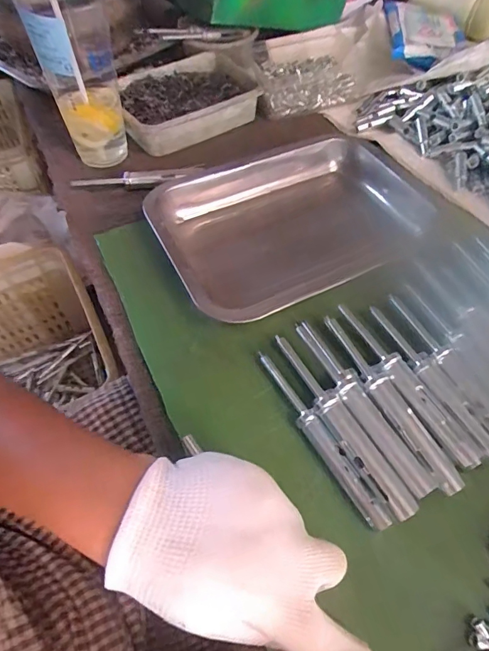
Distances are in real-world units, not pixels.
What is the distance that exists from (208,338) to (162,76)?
411 millimetres

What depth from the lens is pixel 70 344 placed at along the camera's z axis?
100.0 centimetres

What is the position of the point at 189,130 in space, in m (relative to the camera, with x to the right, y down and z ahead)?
(-0.066, -0.233, 0.514)

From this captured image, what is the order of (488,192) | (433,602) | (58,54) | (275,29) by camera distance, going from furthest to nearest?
(275,29)
(488,192)
(58,54)
(433,602)

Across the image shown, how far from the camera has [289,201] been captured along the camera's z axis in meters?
0.476

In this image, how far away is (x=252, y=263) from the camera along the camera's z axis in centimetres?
42.0

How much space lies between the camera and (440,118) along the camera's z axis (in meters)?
0.517

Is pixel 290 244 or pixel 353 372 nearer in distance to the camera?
pixel 353 372

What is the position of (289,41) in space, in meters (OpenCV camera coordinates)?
(0.062, -0.395, 0.594)

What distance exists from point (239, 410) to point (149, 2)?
677 millimetres

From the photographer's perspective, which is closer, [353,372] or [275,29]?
[353,372]

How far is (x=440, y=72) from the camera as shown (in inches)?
20.89

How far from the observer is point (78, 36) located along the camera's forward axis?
55.4 cm

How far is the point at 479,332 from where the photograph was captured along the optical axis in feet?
1.090

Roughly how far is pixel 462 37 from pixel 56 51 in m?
0.533

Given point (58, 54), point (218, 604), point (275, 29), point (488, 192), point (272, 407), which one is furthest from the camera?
point (275, 29)

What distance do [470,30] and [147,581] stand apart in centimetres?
85.1

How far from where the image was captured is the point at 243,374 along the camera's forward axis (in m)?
0.347

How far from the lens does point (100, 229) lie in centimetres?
44.8

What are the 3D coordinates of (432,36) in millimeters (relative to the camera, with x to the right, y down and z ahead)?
(255, -393, 576)

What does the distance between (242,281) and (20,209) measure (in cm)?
82.7

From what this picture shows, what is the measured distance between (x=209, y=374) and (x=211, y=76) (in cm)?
45.6

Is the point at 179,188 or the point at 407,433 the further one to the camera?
the point at 179,188
